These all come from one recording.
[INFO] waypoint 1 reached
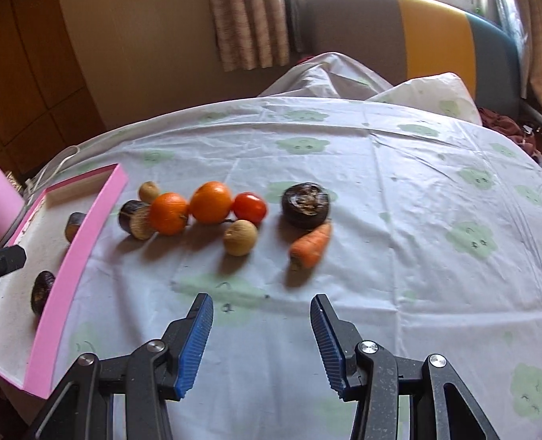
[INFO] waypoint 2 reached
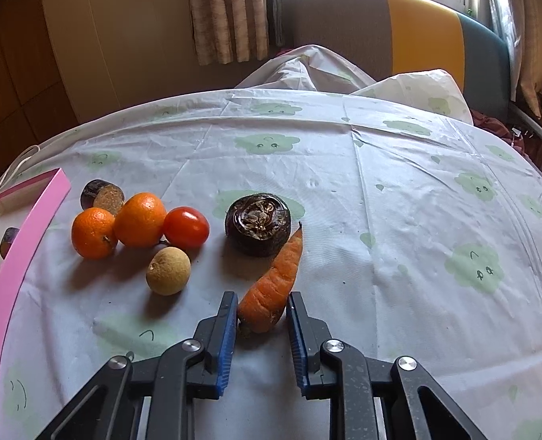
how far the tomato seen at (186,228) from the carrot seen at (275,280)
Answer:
That's roughly 2.6 inches.
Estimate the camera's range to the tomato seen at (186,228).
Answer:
Somewhere near 5.7 inches.
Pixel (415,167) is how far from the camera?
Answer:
It's about 8.3 inches away.
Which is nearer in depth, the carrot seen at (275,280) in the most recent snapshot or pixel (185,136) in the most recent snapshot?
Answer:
The carrot seen at (275,280) in the most recent snapshot is closest.
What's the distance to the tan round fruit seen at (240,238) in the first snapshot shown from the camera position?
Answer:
Close to 7.0 inches.
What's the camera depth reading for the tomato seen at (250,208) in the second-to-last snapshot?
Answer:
The tomato seen at (250,208) in the second-to-last snapshot sits about 8.0 inches away.
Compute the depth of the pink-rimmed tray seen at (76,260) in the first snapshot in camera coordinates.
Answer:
It's 7.1 inches away.
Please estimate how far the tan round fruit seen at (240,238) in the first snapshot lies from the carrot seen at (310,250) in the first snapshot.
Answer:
Roughly 2.1 inches.
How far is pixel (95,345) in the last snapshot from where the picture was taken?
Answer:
4.1 inches.
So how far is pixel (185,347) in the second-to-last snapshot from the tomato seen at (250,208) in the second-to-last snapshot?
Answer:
approx 5.6 inches
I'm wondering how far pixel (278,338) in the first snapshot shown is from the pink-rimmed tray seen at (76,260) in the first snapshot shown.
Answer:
Best guess: 8.0 inches.
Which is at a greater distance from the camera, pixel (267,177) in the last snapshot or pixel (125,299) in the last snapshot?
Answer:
Pixel (267,177) in the last snapshot.
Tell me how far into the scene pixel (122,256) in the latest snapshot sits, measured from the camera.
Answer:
Roughly 6.0 inches from the viewpoint.
